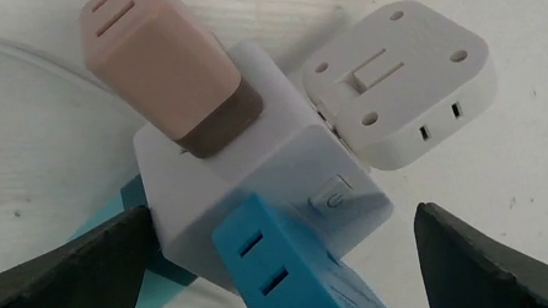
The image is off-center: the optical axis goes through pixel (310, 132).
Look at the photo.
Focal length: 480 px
quick one: x, y, z of the white plug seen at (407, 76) from the camera in metres? axes x right, y down, z forward.
0.032, -0.019, 0.159
